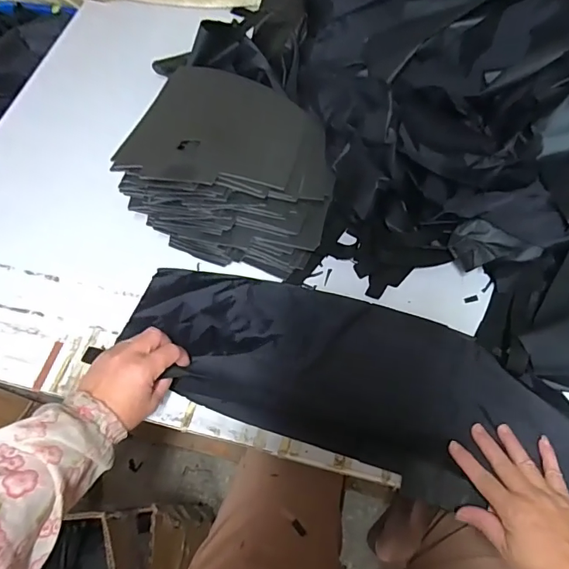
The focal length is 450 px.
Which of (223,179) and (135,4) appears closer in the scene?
(223,179)

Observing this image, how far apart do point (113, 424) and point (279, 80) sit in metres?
0.512

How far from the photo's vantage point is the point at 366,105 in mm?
575

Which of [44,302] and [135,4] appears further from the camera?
[135,4]

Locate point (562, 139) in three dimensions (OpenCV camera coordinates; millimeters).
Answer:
(352, -182, 559)

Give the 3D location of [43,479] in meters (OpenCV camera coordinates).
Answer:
(-0.199, 0.162, 0.376)

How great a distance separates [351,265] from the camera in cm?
58.8

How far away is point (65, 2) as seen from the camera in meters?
1.088

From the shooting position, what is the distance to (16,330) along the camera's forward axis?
58.6 cm

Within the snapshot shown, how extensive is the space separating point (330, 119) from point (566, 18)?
33.8cm

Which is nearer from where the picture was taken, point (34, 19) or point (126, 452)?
point (34, 19)

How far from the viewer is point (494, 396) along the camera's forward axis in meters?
0.478

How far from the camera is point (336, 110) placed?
58.4 centimetres

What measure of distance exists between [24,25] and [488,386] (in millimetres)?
1135

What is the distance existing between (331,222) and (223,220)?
0.498ft

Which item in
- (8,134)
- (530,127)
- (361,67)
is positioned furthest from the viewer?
(8,134)

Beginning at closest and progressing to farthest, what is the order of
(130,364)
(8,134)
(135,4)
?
(130,364) → (8,134) → (135,4)

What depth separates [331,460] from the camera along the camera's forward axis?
47.8 cm

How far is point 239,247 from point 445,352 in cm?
27.8

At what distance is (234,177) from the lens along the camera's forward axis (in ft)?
1.745

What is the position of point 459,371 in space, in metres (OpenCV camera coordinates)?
(0.196, 0.098, 0.485)

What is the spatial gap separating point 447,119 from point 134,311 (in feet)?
1.546

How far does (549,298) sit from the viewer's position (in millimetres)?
516
